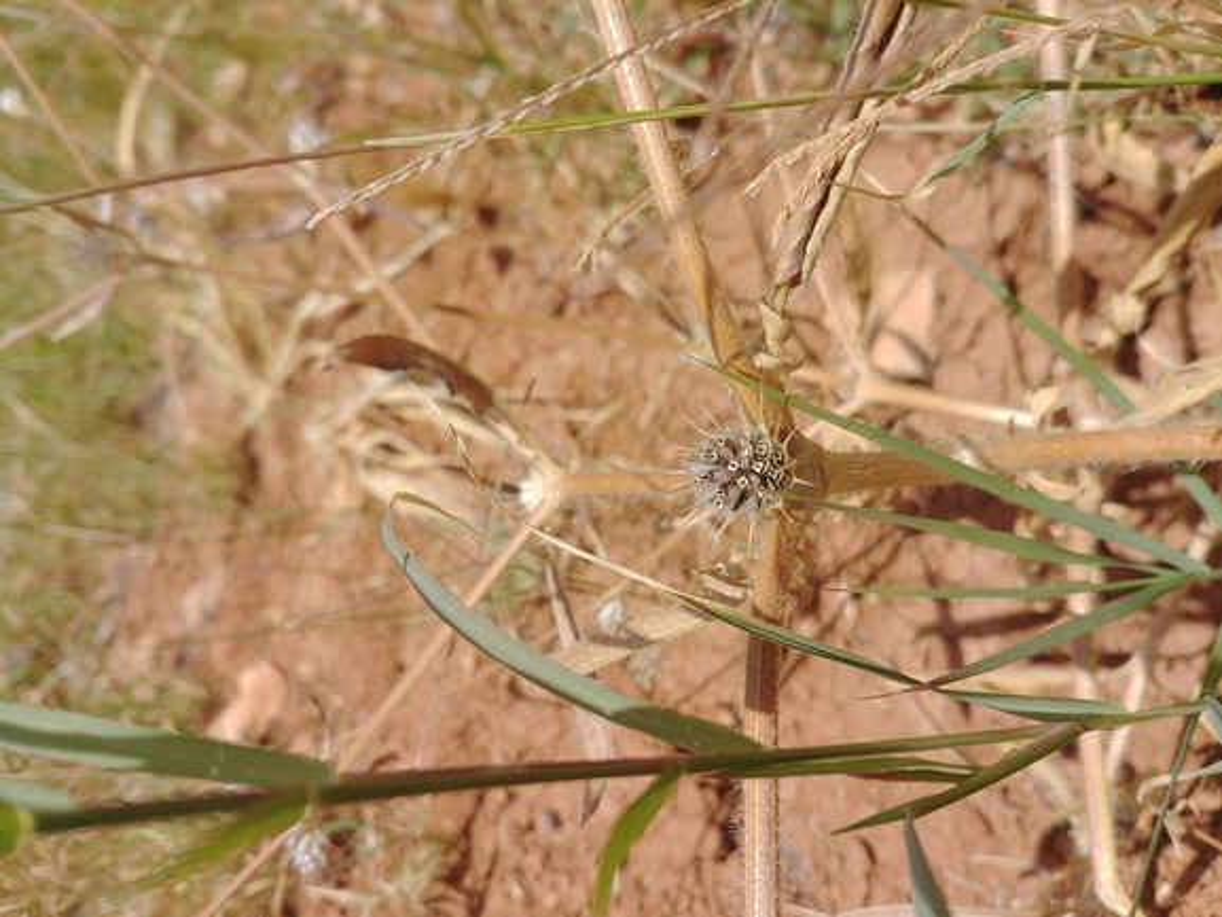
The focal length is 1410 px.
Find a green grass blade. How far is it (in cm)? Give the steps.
Pixel: (985, 479)
Endpoints: (710, 365), (1206, 572)
Span in the image = sqrt((1206 - 710)^2 + (572 - 365)^2) = 537 px
Real span: about 7.6 cm
Depth = focal length * real span / span in the image = 1410 * 7.6 / 537 = 20.0 cm
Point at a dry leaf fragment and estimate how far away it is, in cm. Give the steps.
Pixel: (583, 718)
Endpoints: (549, 562), (594, 812)
Span in the image = sqrt((594 - 549)^2 + (812 - 562)^2) = 254 px
Real span: about 4.8 cm
Depth = focal length * real span / span in the image = 1410 * 4.8 / 254 = 26.6 cm
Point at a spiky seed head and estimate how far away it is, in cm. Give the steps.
Pixel: (740, 473)
Endpoints: (689, 473), (788, 471)
Span in the image = sqrt((788 - 689)^2 + (473 - 471)^2) = 99 px
Real span: about 1.5 cm
Depth = focal length * real span / span in the image = 1410 * 1.5 / 99 = 21.4 cm
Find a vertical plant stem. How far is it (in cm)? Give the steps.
Pixel: (767, 729)
Endpoints: (759, 915), (776, 517)
Span in the image = sqrt((776 - 759)^2 + (915 - 517)^2) = 398 px
Real span: about 5.9 cm
Depth = focal length * real span / span in the image = 1410 * 5.9 / 398 = 20.9 cm
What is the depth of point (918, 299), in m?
0.320
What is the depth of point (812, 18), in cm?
33.7
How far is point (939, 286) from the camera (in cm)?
32.0
